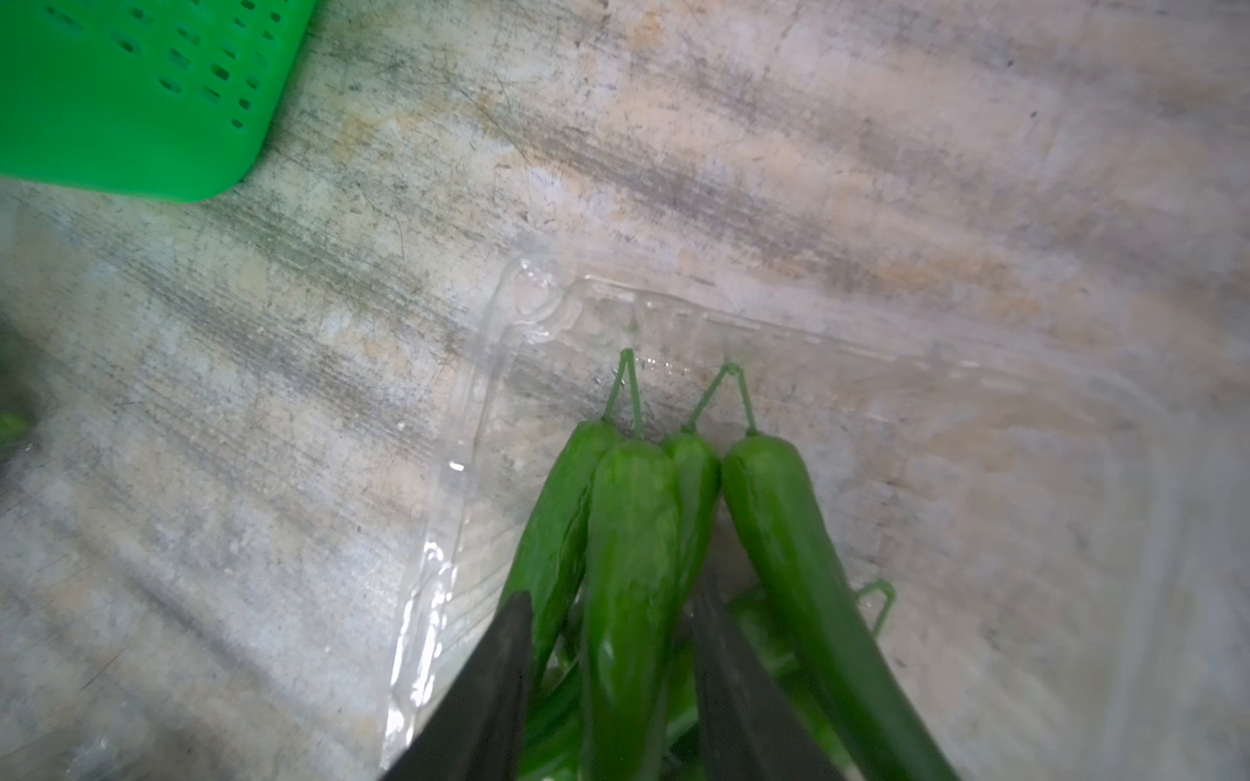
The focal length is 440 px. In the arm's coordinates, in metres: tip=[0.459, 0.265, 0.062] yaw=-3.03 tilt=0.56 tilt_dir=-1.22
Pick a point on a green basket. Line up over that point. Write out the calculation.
Green basket: pixel (140, 88)
Where the gripper would land: (612, 623)
Error right in the picture: about -0.140 m
Error up in the picture: about 0.130 m
Picture right, in the arm's axes = (cos(yaw), sin(yaw)) = (cos(-3.03), sin(-3.03)) = (-0.994, -0.111)
Picture up, in the arm's axes = (-sin(yaw), cos(yaw)) = (0.111, -0.994)
Move = error right * picture right + error up * picture up = -0.140 * (-0.994, -0.111) + 0.130 * (0.111, -0.994) = (0.154, -0.114) m
Goal = tip + move = (0.459, 0.265) + (0.154, -0.114) = (0.613, 0.151) m
Distance to move = sqrt(0.154^2 + (-0.114)^2) = 0.192 m
Lined up before moving (within 0.02 m)? 0.192 >= 0.02, so no
